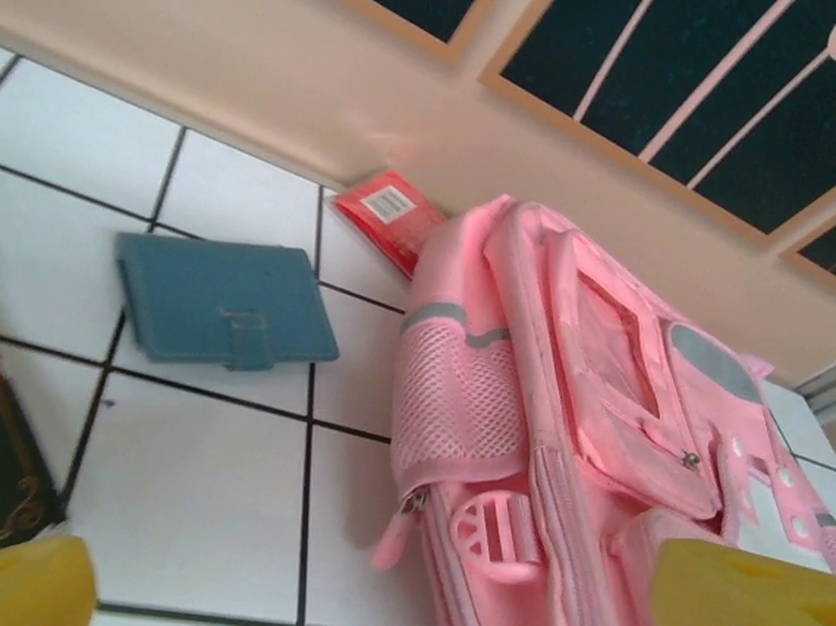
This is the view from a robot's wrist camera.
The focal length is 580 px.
Operator: Which appears later when sweeping across the photo from left to right, the blue wallet near 228,301 or the red packet near 393,217?
Robot: the red packet
Operator: Asked to hand over the left-hand one of the two as seen in the picture, which would you give, the blue wallet near 228,301 or the red packet near 393,217?
Robot: the blue wallet
Operator: Would the NumPy slice img[:, img.shape[1] // 2:] include the part of the bag near 587,396?
Robot: yes
